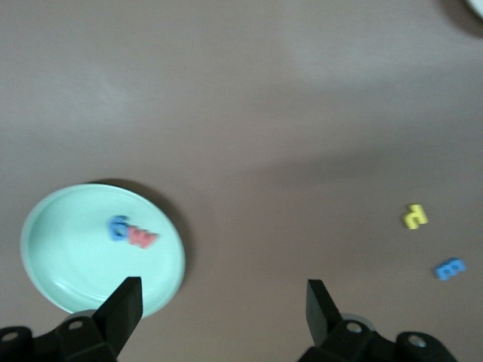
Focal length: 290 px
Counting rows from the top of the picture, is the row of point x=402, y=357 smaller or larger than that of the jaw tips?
Larger
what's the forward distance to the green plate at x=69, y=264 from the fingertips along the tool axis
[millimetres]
227 millimetres
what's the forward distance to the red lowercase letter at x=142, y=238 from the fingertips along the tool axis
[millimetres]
217 millimetres
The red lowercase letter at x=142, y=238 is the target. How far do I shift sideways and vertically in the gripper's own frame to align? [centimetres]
12.3 centimetres left and 2.9 centimetres down
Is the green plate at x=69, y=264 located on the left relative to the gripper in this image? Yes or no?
Yes
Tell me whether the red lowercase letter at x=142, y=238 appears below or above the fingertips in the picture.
Above
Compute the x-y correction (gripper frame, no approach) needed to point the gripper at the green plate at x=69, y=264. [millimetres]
229 millimetres left and 68 millimetres down
